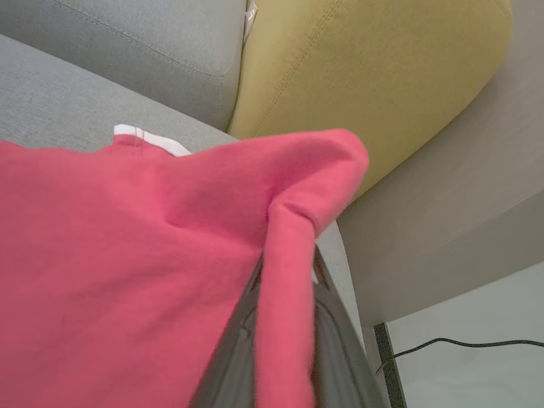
distance camera pixel column 458, row 78
A. 15.9 inches
B. 75.7 inches
C. 7.3 inches
D. 34.7 inches
A
How far is pixel column 108, row 139 from where the picture was taken?
A. 9.5 inches
B. 17.6 inches
A
Pixel column 128, row 50 is how far from the camera?
A. 8.6 inches
B. 17.1 inches
C. 34.0 inches
D. 67.7 inches
B
What is the depth value of pixel column 481, row 284?
A. 8.0 inches
B. 13.3 inches
C. 4.8 inches
D. 22.0 inches
D
Looking at this photo, what's the depth of pixel column 368, row 232?
A. 14.1 inches
B. 22.5 inches
B
Which one is deeper in the image, pixel column 236, row 62 or pixel column 381, row 347?
A. pixel column 236, row 62
B. pixel column 381, row 347
B
Distance, pixel column 108, row 139 to pixel column 481, row 284?
A. 14.2 inches
B. 7.3 inches
C. 27.7 inches
D. 54.2 inches
C
how far apart pixel column 236, row 62 and pixel column 128, row 50
A. 4.8 inches
B. 8.1 inches
C. 13.7 inches
B
